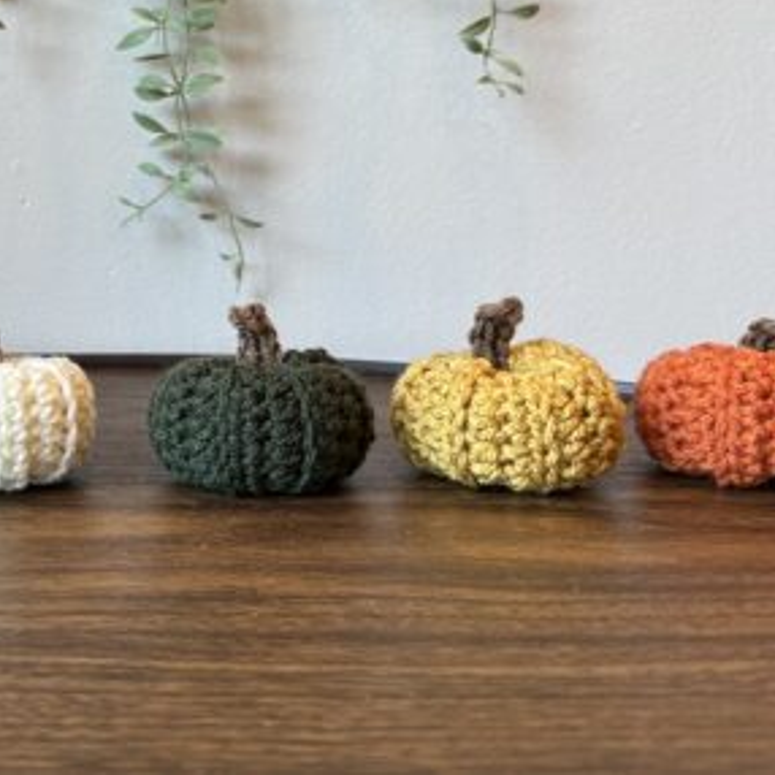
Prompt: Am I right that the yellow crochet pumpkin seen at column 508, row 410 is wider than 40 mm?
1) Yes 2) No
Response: 1

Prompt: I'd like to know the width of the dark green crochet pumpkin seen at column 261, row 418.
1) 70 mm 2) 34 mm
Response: 1

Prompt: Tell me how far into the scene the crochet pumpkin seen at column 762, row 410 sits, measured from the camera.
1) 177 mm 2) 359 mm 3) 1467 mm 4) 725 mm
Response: 4

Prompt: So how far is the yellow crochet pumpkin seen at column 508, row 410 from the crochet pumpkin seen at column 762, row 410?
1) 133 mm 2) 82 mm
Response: 2

